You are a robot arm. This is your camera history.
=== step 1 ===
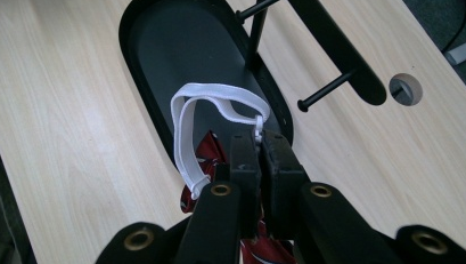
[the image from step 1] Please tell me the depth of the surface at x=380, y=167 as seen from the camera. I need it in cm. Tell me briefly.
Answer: I'd estimate 32.6 cm.
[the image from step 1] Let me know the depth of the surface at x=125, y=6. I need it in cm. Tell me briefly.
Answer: Depth: 35.6 cm.
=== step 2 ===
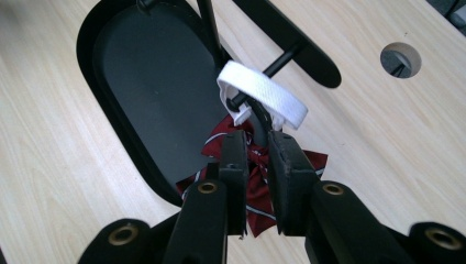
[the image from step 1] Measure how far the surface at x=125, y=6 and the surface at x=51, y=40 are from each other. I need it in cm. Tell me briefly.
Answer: I'd say 11.2 cm.
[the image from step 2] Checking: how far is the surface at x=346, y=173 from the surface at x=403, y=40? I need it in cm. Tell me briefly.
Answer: About 19.0 cm apart.
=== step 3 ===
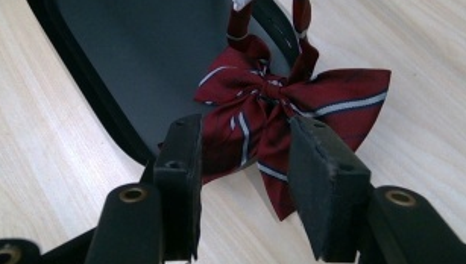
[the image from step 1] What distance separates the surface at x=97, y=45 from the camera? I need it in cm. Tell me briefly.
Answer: Maybe 34.0 cm.
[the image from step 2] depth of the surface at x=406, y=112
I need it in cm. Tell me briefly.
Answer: It's 28.3 cm away.
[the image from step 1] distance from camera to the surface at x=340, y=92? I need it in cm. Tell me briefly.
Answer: Close to 34.6 cm.
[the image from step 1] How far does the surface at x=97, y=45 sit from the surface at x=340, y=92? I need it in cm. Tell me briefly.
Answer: About 34.4 cm apart.
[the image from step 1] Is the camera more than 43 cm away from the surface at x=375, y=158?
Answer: Nope.
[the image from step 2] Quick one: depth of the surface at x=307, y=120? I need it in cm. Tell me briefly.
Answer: Maybe 28.7 cm.
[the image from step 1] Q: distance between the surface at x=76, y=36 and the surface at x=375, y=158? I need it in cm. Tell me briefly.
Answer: Approximately 44.1 cm.
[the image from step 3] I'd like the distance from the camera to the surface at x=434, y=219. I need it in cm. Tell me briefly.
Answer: 6.5 cm.
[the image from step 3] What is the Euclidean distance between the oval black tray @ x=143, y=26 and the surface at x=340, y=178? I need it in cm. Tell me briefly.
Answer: Somewhere around 25.3 cm.
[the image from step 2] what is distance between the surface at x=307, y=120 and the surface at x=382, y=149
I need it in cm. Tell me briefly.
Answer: About 9.1 cm apart.
